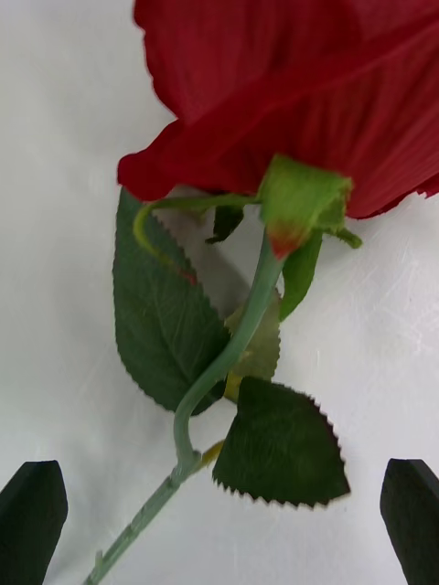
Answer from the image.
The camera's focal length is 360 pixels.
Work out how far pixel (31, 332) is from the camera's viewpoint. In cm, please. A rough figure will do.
About 13 cm.
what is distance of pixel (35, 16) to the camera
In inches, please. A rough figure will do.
About 4 in.
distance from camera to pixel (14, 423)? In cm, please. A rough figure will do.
Somewhere near 14 cm.
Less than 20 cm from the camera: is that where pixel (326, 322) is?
Yes.
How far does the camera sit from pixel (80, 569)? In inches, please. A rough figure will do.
I'd say 6 in.
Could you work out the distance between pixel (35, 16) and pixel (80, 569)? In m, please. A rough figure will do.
The distance is about 0.21 m.
